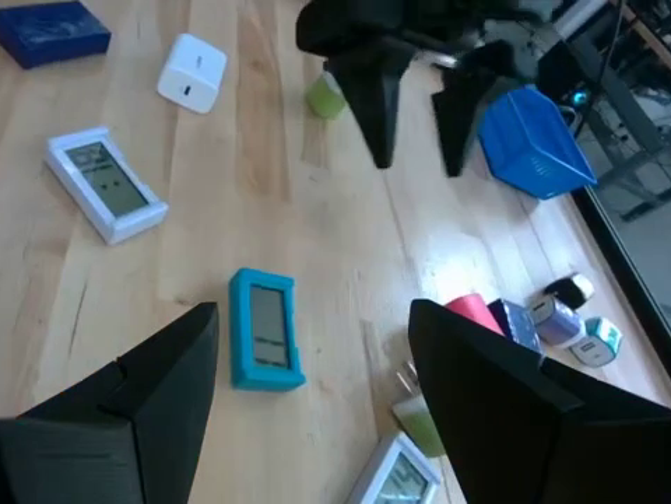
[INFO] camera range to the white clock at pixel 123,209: 9.3 inches
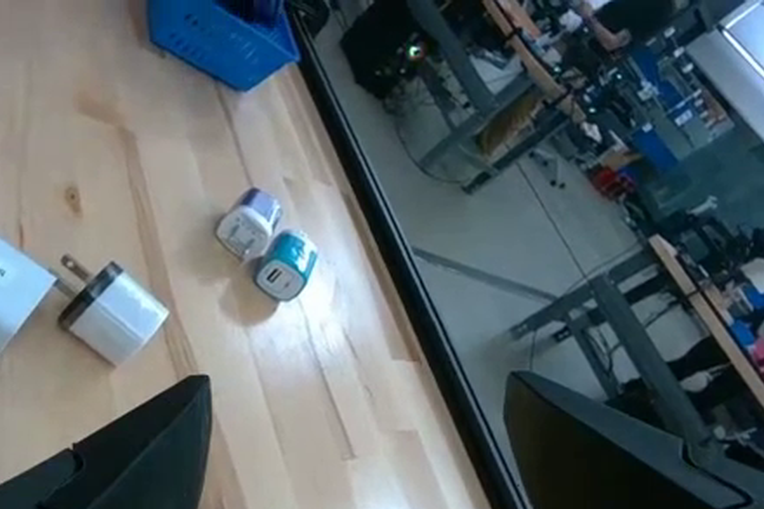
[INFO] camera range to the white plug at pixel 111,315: 9.3 inches
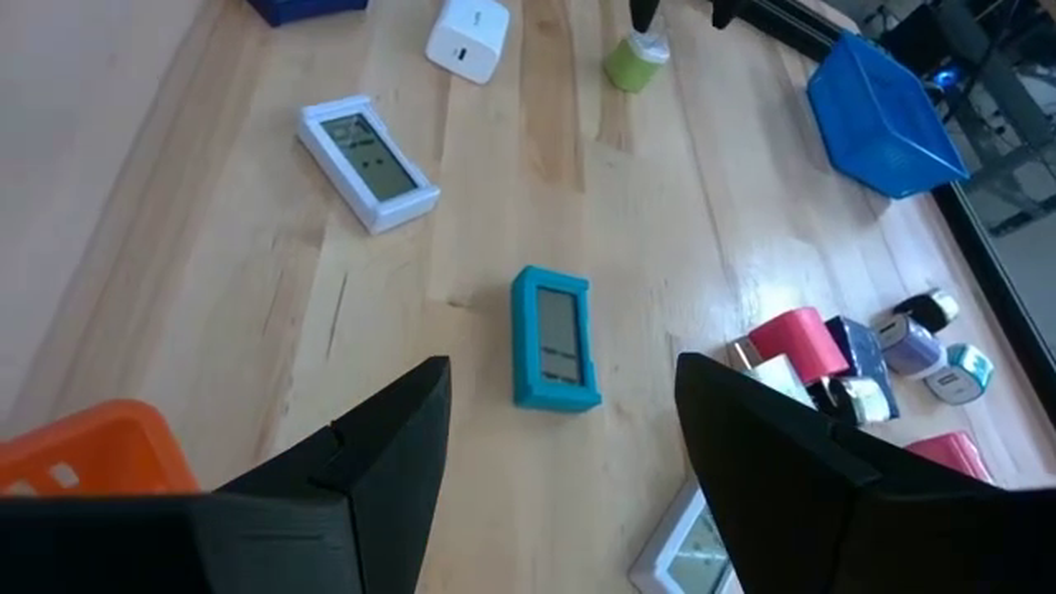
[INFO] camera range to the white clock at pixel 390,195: 9.3 inches
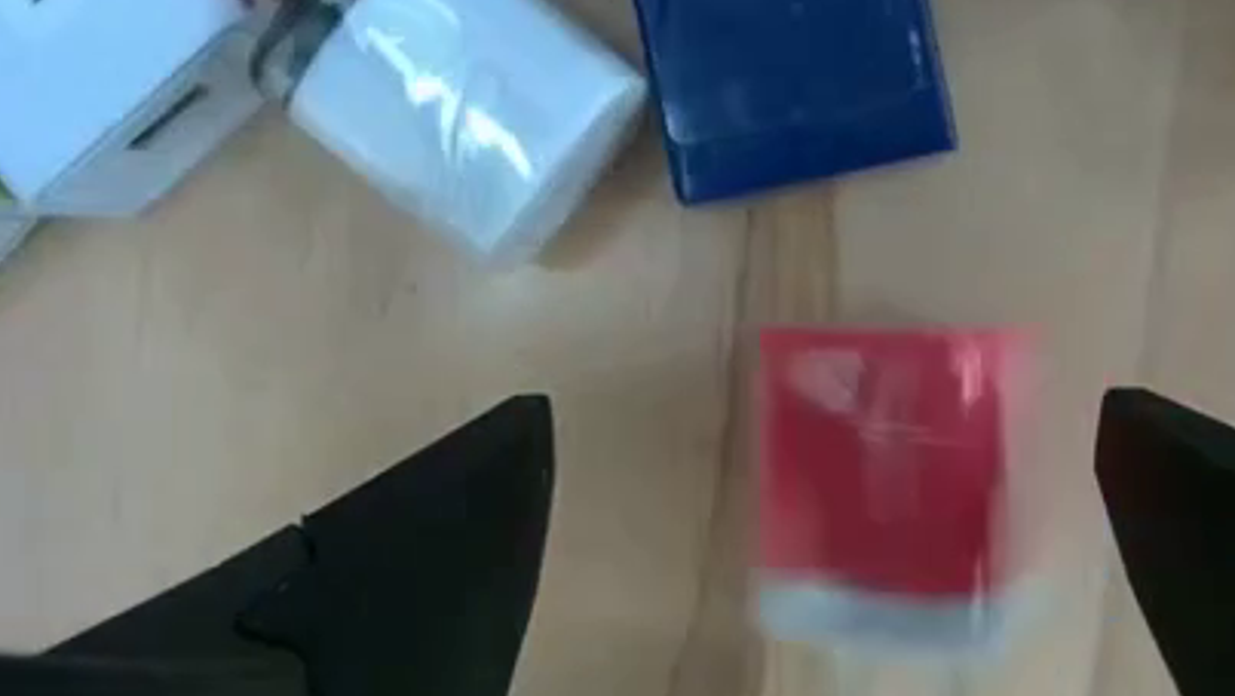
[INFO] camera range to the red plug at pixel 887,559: 4.2 inches
